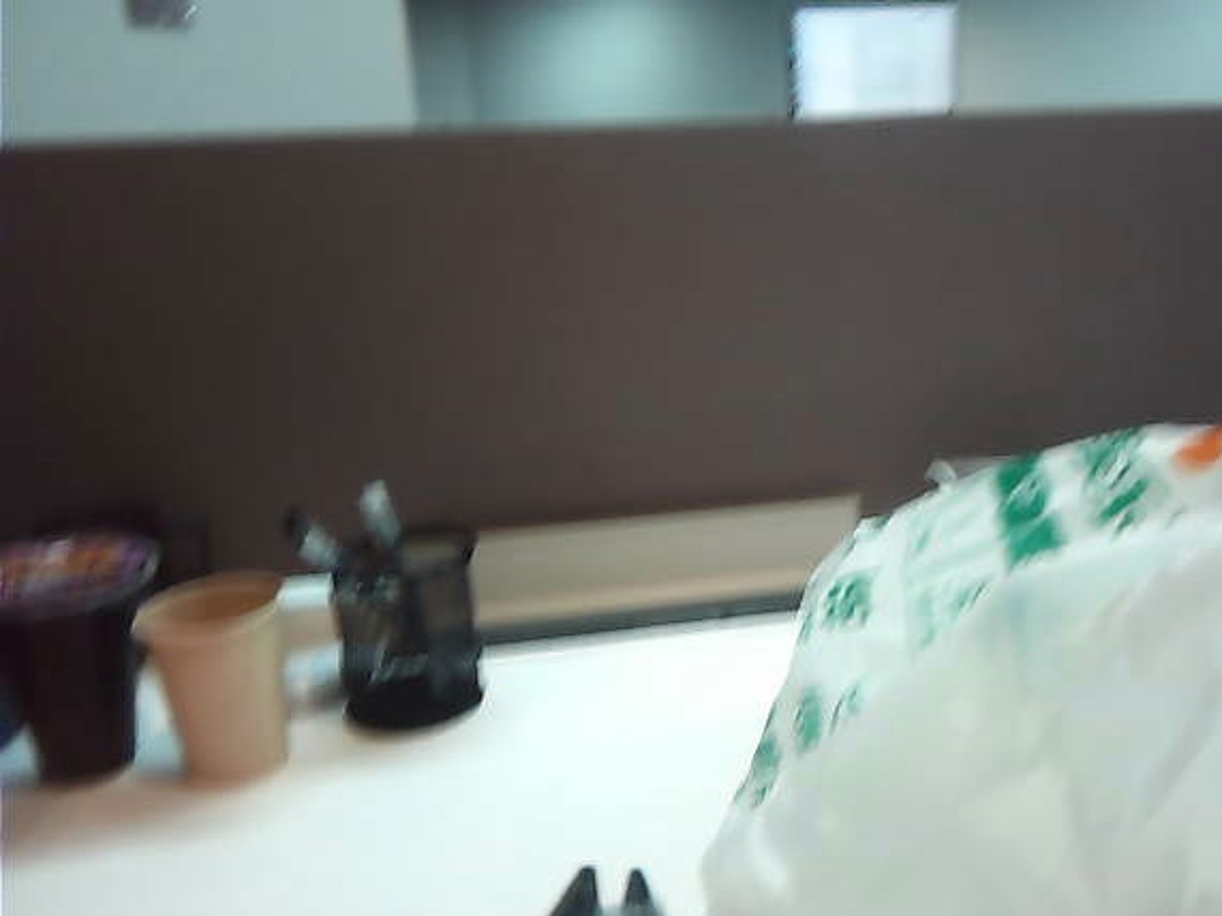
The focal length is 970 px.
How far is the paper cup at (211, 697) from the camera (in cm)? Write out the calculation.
Actual size ~ 11.0 cm
Edges: (207, 579), (215, 780)
Apparent size = sqrt((215 - 207)**2 + (780 - 579)**2) = 201 px
Distance = focal length * actual size / apparent size = 970 * 11.0 / 201 = 53.1 cm
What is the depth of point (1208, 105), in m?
0.781
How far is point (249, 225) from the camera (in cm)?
67.6
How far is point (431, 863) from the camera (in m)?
0.456
